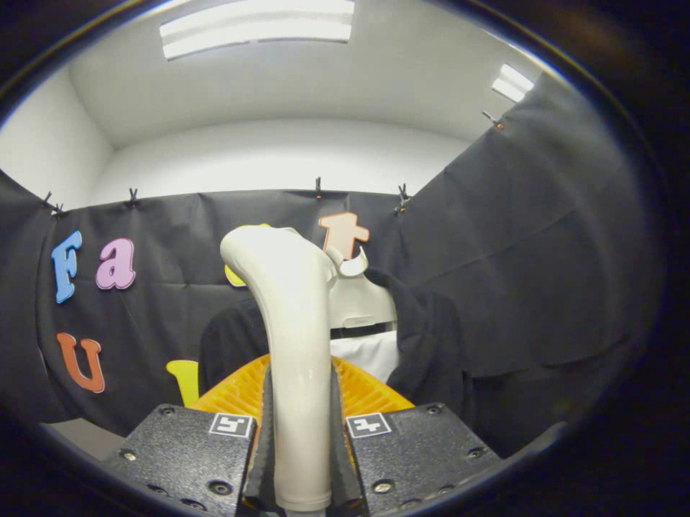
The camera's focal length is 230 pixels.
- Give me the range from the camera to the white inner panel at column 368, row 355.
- 29.1 centimetres
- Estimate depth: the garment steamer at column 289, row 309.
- 11.2 centimetres
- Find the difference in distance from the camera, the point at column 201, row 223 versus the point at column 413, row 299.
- 38.8 centimetres
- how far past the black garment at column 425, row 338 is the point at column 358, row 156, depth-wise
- 157.8 centimetres
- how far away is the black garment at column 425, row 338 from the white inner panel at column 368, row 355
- 9.0 centimetres
